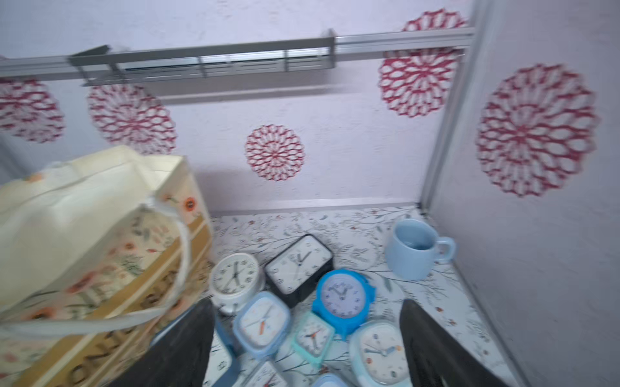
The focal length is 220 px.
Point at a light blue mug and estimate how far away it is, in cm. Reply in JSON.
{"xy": [414, 263], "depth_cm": 44.2}
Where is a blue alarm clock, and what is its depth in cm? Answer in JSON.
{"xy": [345, 293], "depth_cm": 43.0}
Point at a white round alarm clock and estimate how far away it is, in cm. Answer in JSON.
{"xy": [237, 278], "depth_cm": 44.8}
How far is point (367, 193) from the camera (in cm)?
68.9
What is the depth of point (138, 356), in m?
0.334
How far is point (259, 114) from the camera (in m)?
0.566
